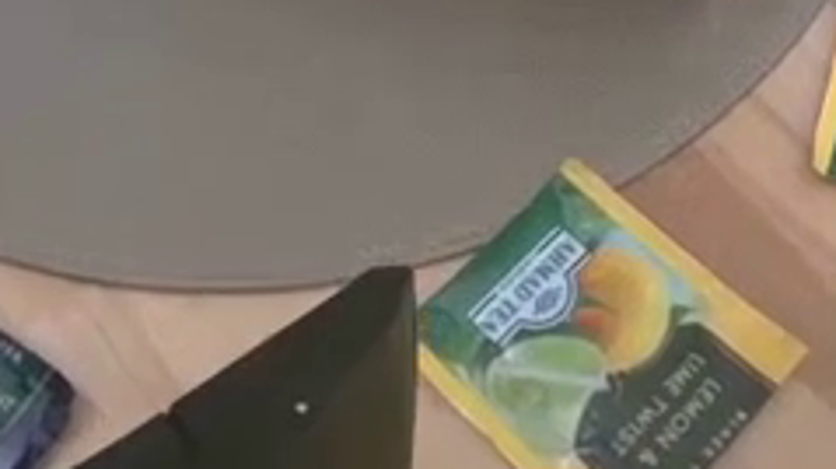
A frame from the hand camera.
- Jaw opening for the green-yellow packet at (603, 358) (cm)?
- 7.5 cm.
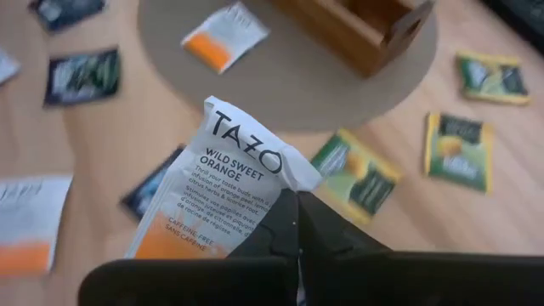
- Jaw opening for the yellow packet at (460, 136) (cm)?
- 6.7 cm.
